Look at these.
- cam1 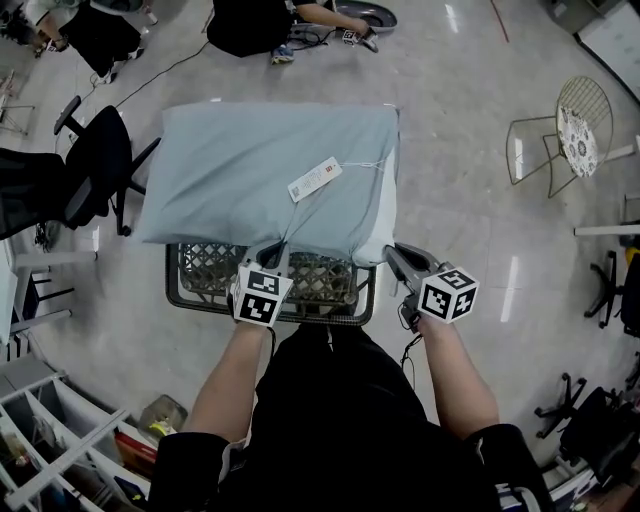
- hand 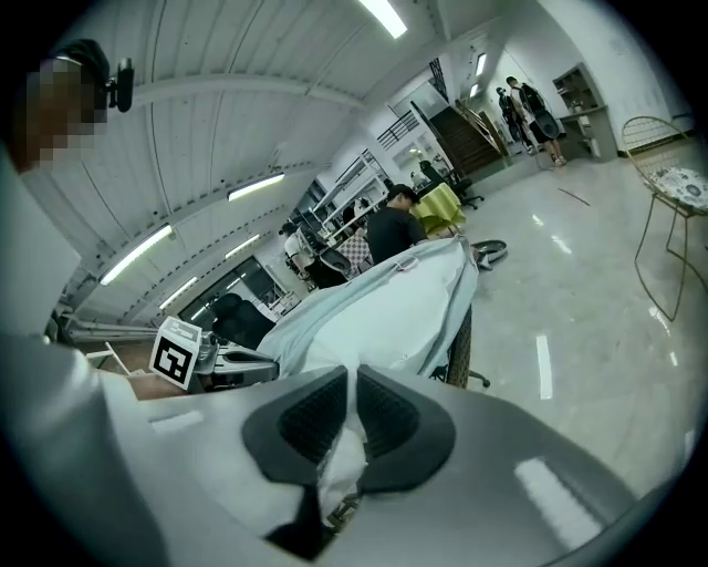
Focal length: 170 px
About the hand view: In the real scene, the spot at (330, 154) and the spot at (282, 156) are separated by 1.4 meters, point to point.
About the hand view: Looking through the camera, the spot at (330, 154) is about 3.6 meters away.
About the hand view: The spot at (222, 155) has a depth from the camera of 1.7 meters.
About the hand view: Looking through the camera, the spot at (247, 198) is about 3.1 meters away.
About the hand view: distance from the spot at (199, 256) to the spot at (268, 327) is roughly 3.8 meters
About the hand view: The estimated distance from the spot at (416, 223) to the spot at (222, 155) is 2.7 meters.
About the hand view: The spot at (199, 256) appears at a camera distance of 3.4 meters.
